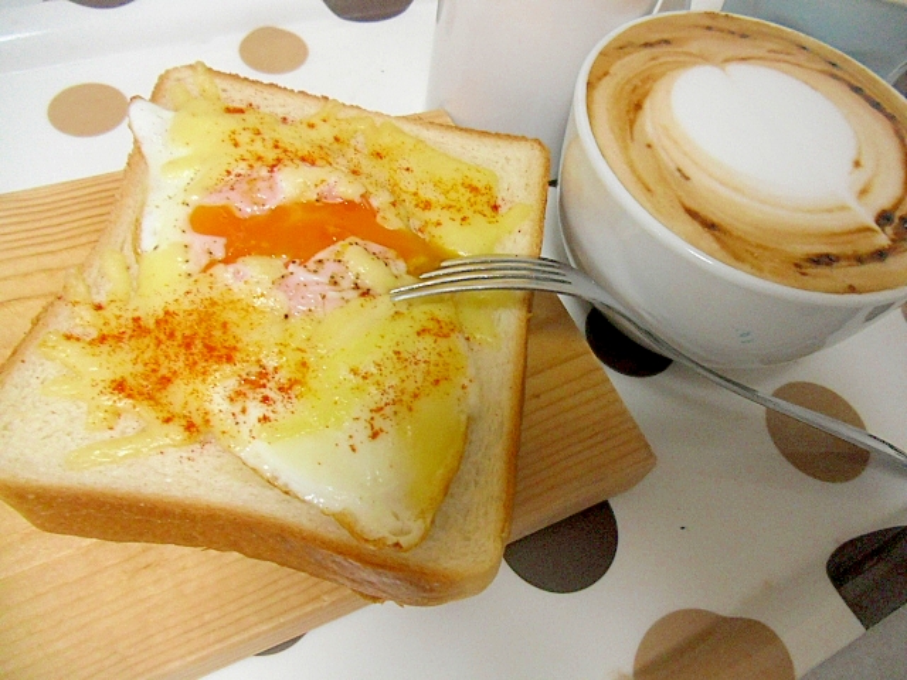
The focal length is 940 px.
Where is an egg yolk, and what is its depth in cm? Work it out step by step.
Location: (309, 233)
Endpoints: (190, 221), (451, 255)
Span in the image = √((451 − 190)² + (255 − 221)²) = 263 px
True span ≈ 5.7 cm
Distance from the camera = focal length × true span ÷ span in the image = 940 × 5.7 ÷ 263 = 20.4 cm
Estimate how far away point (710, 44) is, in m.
0.23
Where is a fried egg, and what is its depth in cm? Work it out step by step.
Location: (289, 309)
Endpoints: (141, 101), (434, 513)
Span in the image = √((434 − 141)² + (513 − 101)²) = 506 px
True span ≈ 10.5 cm
Distance from the camera = focal length × true span ÷ span in the image = 940 × 10.5 ÷ 506 = 19.5 cm
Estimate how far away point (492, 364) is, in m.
0.21
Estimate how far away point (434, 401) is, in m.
0.19
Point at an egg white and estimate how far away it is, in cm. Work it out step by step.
Location: (303, 452)
Endpoints: (138, 99), (401, 546)
Span in the image = √((401 − 138)² + (546 − 99)²) = 519 px
True span ≈ 10.1 cm
Distance from the camera = focal length × true span ÷ span in the image = 940 × 10.1 ÷ 519 = 18.3 cm
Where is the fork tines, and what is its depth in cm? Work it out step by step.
Location: (485, 276)
Endpoints: (391, 291), (560, 268)
Span in the image = √((560 − 391)² + (291 − 268)²) = 171 px
True span ≈ 3.7 cm
Distance from the camera = focal length × true span ÷ span in the image = 940 × 3.7 ÷ 171 = 20.3 cm
